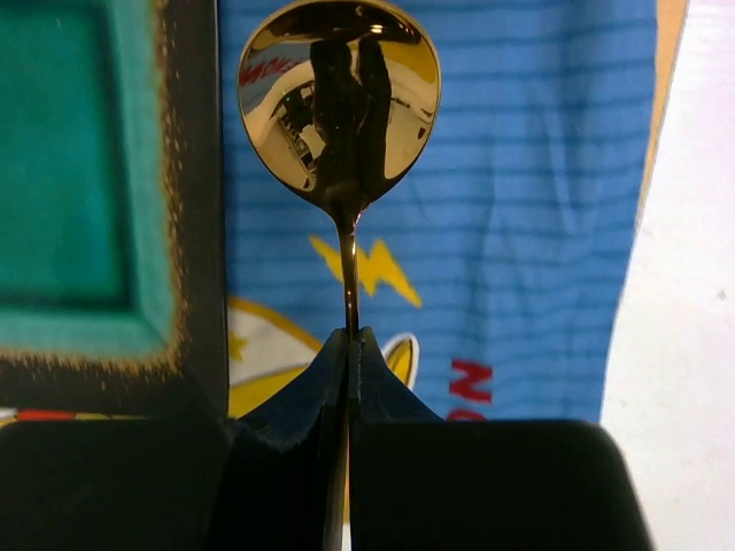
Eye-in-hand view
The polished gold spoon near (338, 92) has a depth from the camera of 106 mm.
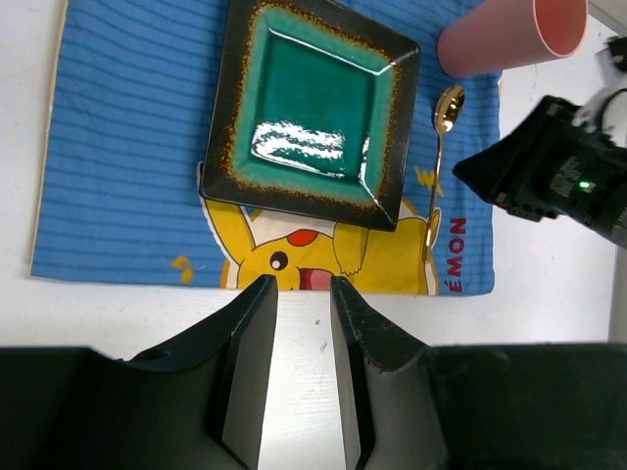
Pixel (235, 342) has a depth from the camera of 83 mm.
